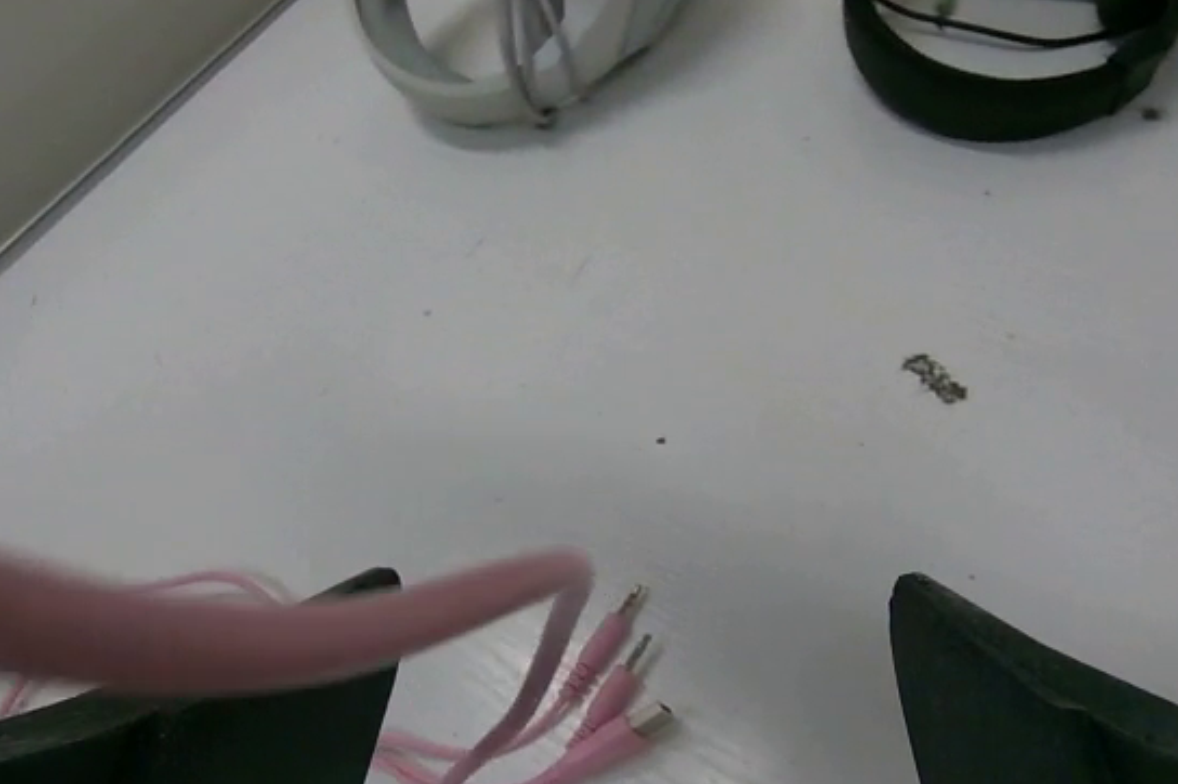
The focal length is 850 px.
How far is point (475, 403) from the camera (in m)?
0.378
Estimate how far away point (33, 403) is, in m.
0.452
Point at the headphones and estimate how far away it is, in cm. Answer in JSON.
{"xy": [1144, 7], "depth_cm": 36.5}
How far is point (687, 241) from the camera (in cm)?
39.8
